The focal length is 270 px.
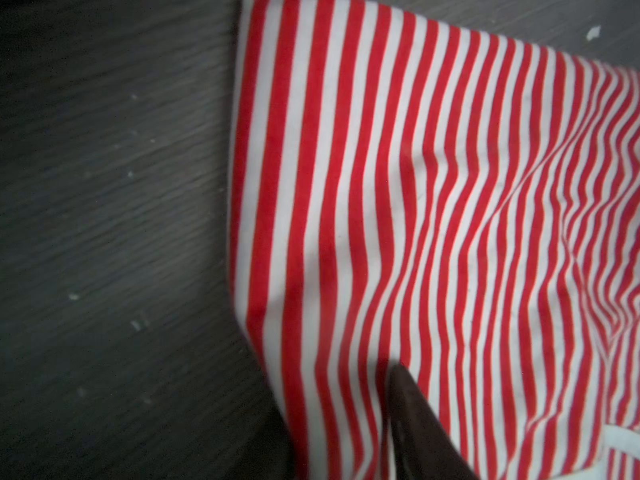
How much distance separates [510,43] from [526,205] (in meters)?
0.062

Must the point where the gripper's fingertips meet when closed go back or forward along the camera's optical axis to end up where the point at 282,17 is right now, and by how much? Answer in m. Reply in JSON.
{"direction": "back", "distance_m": 0.019}

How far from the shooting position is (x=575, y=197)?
11.2 cm

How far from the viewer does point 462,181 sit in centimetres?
9.5

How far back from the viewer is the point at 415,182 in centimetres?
8.9

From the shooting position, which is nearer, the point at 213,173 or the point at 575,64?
the point at 213,173

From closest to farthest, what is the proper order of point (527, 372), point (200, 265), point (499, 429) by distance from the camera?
point (499, 429), point (200, 265), point (527, 372)

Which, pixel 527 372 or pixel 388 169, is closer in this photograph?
pixel 388 169

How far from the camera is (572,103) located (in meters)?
0.108

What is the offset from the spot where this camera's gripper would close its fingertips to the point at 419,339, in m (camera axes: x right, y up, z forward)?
(0.030, 0.013, 0.005)

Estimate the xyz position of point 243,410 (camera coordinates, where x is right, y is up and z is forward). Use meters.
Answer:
(-0.026, -0.054, 0.096)

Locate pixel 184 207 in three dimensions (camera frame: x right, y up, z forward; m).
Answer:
(-0.042, 0.010, 0.088)

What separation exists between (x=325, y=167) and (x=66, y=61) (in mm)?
75

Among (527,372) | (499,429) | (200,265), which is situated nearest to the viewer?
(499,429)

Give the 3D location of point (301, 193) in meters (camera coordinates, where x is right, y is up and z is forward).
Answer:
(-0.005, 0.014, 0.083)

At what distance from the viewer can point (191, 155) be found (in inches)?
3.44

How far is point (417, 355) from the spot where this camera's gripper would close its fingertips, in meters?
0.030

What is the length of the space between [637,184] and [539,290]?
8.1 centimetres

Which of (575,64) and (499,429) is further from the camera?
(575,64)

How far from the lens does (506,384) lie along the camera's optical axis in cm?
11.2

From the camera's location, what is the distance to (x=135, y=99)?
0.083 meters

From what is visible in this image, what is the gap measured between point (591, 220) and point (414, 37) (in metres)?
0.117

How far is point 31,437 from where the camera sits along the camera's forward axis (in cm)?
8.3

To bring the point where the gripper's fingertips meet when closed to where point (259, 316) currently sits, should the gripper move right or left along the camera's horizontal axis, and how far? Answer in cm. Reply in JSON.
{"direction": "left", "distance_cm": 2.6}

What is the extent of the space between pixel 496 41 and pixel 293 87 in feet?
0.279

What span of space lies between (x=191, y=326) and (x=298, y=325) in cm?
3.6

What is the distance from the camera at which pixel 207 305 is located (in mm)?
92
